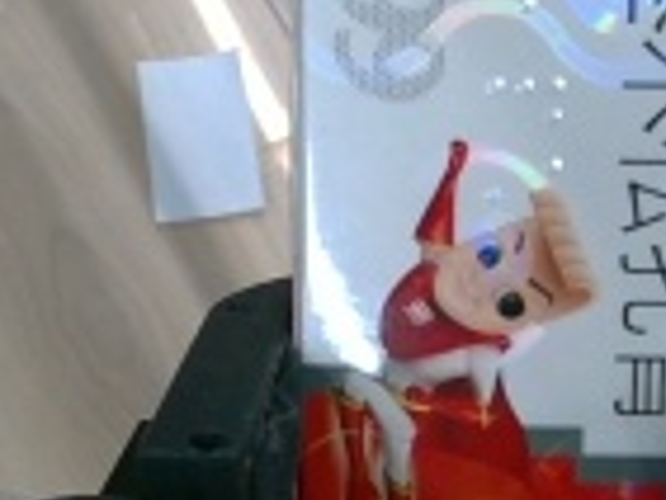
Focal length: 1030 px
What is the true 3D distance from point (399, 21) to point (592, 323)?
3.0 cm

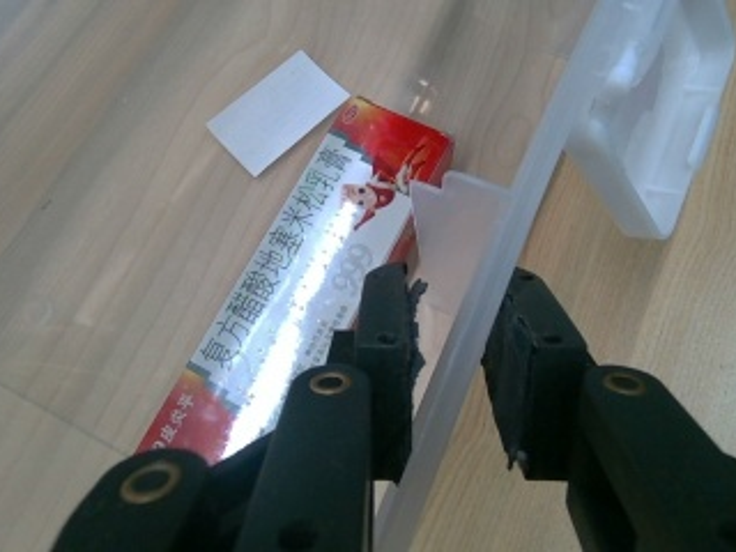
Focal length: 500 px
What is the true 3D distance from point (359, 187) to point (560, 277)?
8.0 cm

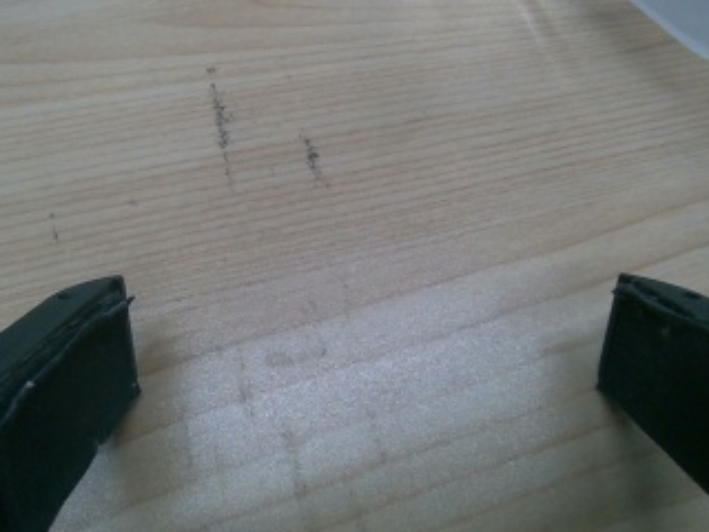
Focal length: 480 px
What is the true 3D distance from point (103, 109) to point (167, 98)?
1.7 cm

